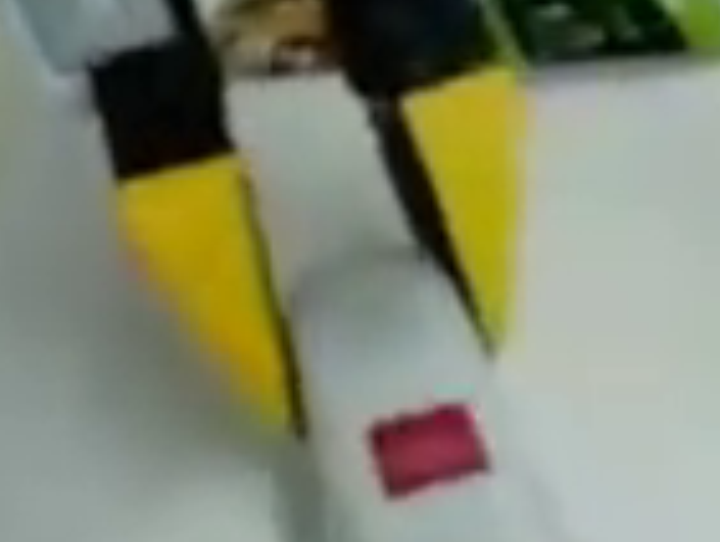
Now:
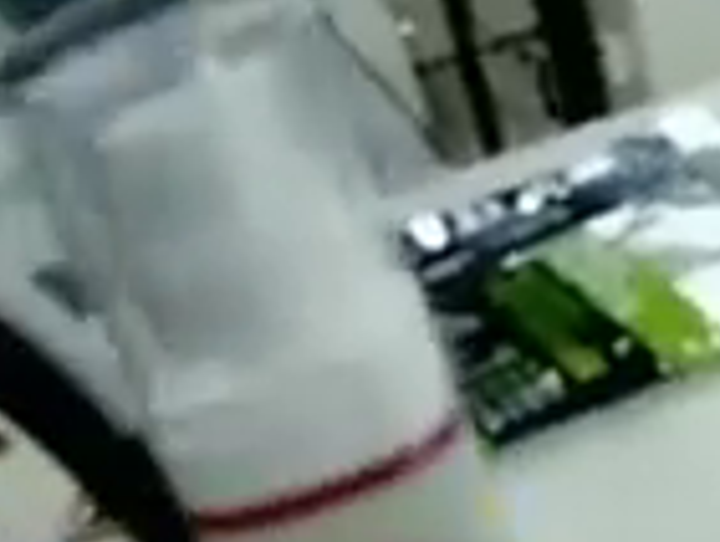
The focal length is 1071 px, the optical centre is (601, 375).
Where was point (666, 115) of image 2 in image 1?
out of view
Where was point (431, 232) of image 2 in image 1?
out of view
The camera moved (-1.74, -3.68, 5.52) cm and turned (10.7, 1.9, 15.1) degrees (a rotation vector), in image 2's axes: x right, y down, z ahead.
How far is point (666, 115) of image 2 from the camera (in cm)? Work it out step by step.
Same point in image 1: out of view, so can't triangulate
Estimated depth ≈ 36.8 cm
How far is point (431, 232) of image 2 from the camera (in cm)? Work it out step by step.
Same point in image 1: out of view, so can't triangulate
Estimated depth ≈ 31.7 cm
